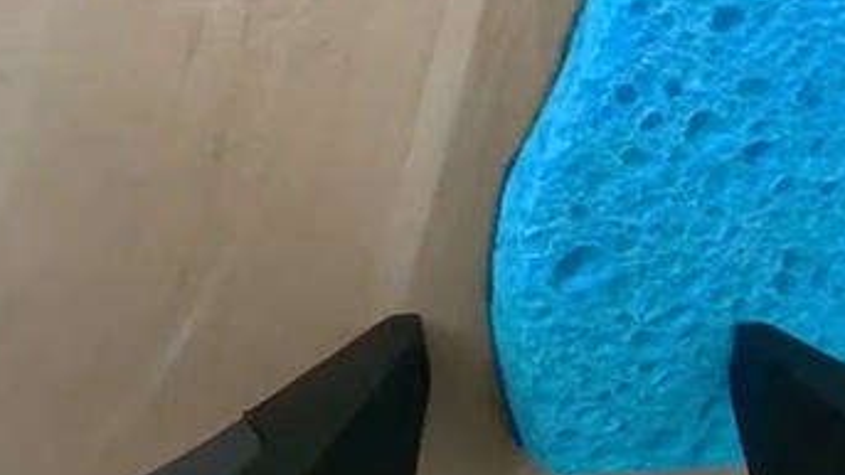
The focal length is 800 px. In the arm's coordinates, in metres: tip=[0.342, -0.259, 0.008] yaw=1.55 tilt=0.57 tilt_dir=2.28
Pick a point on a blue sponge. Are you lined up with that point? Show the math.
Blue sponge: at (713, 178)
Spot straight below the gripper: (591, 360)
Offset right in the picture: about 0.012 m
Offset up in the picture: about 0.024 m
Picture right, in the arm's axes = (cos(yaw), sin(yaw)) = (cos(1.55), sin(1.55)) = (0.021, 1.000)
Picture up, in the arm's axes = (-sin(yaw), cos(yaw)) = (-1.000, 0.021)
Move = offset right * picture right + offset up * picture up = 0.012 * (0.021, 1.000) + 0.024 * (-1.000, 0.021) = (-0.024, 0.013) m
Target = tip + move = (0.342, -0.259) + (-0.024, 0.013) = (0.318, -0.246) m
Length of the move = sqrt((-0.024)^2 + 0.013^2) = 0.027 m
Lined up (within 0.02 m)? 0.027 >= 0.02, so no
